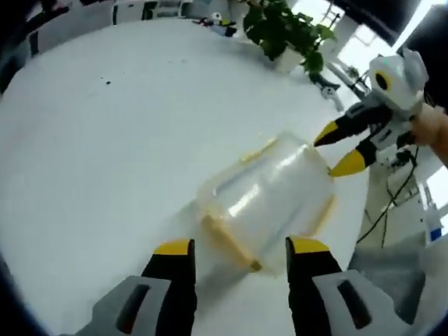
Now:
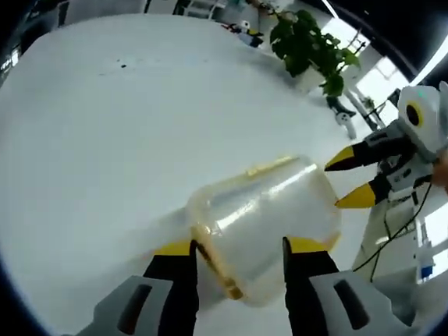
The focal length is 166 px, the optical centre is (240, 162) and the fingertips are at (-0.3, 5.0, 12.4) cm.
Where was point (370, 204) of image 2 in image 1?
[361, 168]
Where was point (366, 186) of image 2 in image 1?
[354, 152]
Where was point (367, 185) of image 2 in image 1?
[355, 151]
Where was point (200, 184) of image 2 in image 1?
[203, 176]
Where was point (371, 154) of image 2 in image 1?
[354, 125]
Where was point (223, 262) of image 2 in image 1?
[238, 241]
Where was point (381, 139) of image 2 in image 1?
[360, 109]
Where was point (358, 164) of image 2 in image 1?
[343, 135]
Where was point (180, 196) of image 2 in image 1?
[187, 191]
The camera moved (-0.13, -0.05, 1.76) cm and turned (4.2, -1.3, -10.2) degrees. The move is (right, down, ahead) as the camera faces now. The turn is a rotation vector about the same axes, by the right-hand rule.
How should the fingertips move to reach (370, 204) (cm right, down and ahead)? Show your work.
Match in image 1: (361, 168)
Lens distortion: too large to triangulate
Depth ≈ 13.2 cm
Right of the camera ≈ 13.8 cm
Down from the camera ≈ 4.5 cm
Offset = (right, down, depth) - fingertips = (13.8, 4.5, 13.2) - (-0.3, 5.0, 12.4) = (14.1, -0.5, 0.8) cm
Would the fingertips close on that exact spot? no
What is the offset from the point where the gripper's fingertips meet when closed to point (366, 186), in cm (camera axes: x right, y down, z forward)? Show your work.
Match in image 1: (354, 152)
Lens distortion: too large to triangulate
Depth ≈ 14.0 cm
Right of the camera ≈ 13.6 cm
Down from the camera ≈ 2.6 cm
Offset = (right, down, depth) - fingertips = (13.6, 2.6, 14.0) - (-0.3, 5.0, 12.4) = (13.9, -2.4, 1.6) cm
Would the fingertips close on that exact spot? no
